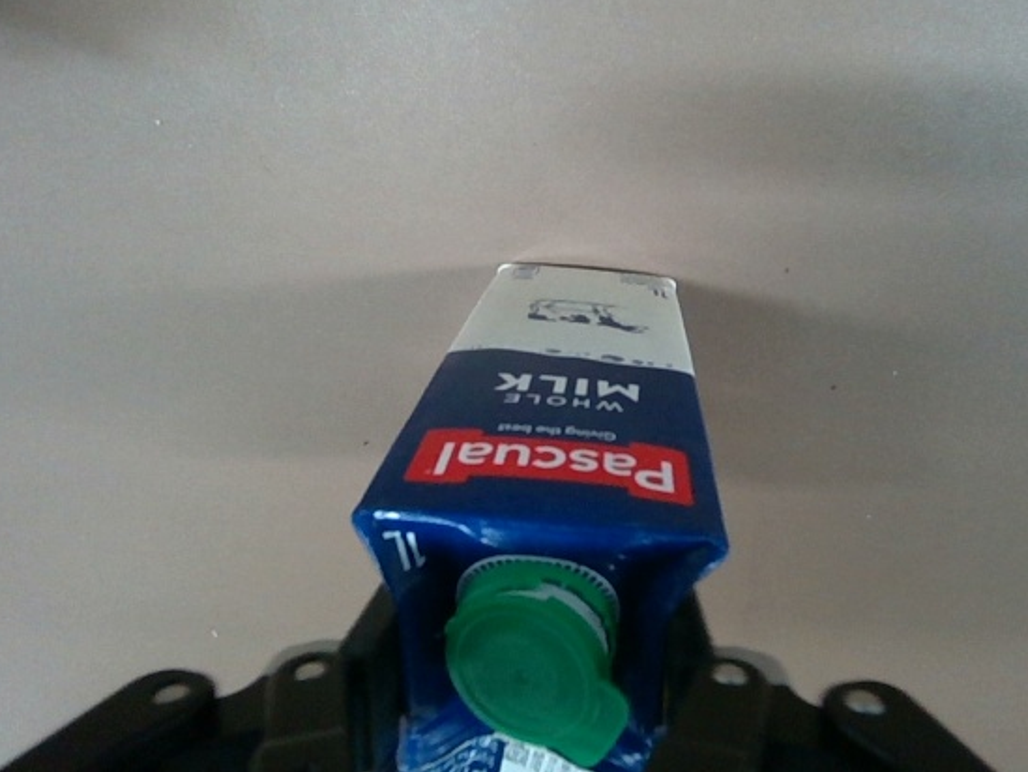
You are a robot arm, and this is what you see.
Query: distance from camera to the green cap?
Result: About 12.0 centimetres
Query: Tell me the width of the green cap in the real world.
Result: About 2.9 centimetres
